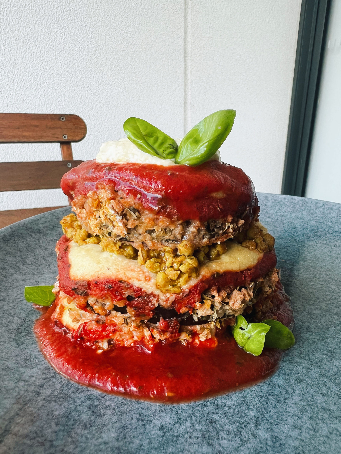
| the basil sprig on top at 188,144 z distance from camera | 18.7 cm |
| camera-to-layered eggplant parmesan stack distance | 19.2 cm |
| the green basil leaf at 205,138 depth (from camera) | 18.1 cm |
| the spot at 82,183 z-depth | 20.0 cm |
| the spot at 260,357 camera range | 19.0 cm |
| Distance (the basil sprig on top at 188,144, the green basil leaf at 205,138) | 0.9 cm |
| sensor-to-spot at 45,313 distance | 22.3 cm |
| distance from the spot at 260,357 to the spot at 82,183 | 10.6 cm |
